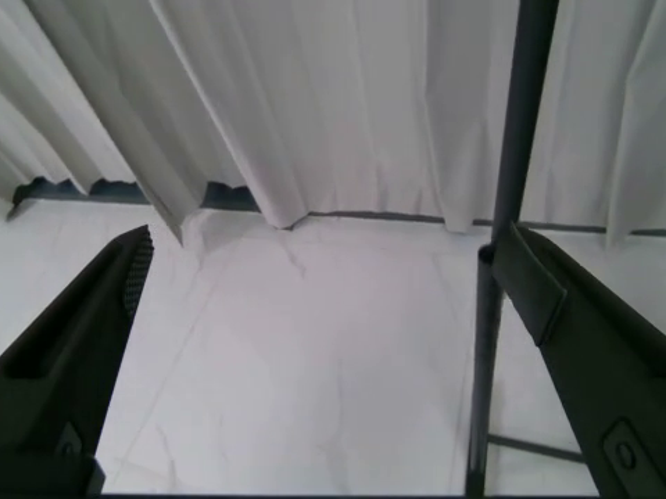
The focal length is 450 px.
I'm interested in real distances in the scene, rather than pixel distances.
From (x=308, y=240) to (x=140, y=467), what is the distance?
32.58 inches

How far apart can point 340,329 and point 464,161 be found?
1.868 ft

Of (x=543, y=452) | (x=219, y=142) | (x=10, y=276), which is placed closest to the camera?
(x=543, y=452)

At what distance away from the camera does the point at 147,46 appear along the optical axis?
1195mm

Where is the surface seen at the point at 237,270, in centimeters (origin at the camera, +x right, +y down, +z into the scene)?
(-31.6, 7.3, 148.9)

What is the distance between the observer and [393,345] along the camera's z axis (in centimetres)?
122.3

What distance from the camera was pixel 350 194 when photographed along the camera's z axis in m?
1.487

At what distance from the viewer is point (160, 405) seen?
48.24 inches

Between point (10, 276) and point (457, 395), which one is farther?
point (10, 276)

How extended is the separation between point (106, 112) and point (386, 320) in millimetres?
973

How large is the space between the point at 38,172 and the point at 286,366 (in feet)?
5.065

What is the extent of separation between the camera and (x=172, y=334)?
4.497ft

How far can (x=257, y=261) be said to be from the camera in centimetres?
149.9

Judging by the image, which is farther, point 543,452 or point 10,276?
point 10,276

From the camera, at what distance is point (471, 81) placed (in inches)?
42.42

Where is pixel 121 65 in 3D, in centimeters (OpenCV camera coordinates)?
(-59.1, -51.6, 121.2)

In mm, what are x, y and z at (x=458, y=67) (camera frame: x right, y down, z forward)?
(281, -411, 1047)

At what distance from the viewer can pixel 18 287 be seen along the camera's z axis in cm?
165.8

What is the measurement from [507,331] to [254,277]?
75.4 centimetres

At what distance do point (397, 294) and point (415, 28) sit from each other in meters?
0.690

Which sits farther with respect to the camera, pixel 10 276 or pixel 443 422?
pixel 10 276

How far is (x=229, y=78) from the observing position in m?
1.118

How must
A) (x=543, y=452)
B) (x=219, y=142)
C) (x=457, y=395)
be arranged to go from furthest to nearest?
1. (x=219, y=142)
2. (x=457, y=395)
3. (x=543, y=452)
